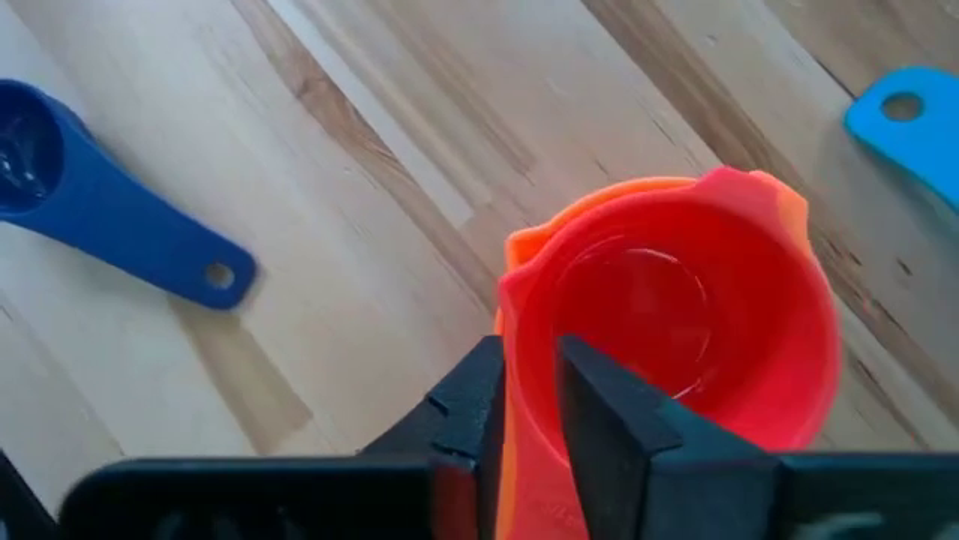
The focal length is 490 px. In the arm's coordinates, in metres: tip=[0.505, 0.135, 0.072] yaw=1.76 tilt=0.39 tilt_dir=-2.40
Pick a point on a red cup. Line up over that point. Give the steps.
Red cup: at (667, 270)
Where the gripper would land: (544, 342)
Gap right in the image ≈ 0.036 m
Gap up in the image ≈ 0.018 m
Image right, in the arm's axes = (cos(yaw), sin(yaw)) = (cos(1.76), sin(1.76)) = (-0.188, 0.982)
Image up, in the arm's axes = (-sin(yaw), cos(yaw)) = (-0.982, -0.188)
Move = gap right * image right + gap up * image up = 0.036 * (-0.188, 0.982) + 0.018 * (-0.982, -0.188) = (-0.024, 0.032) m
New position = tip + move = (0.505, 0.135) + (-0.024, 0.032) = (0.481, 0.167) m
Length of the move = sqrt((-0.024)^2 + 0.032^2) = 0.040 m
Lined up before moving (within 0.02 m)? 0.040 >= 0.02, so no
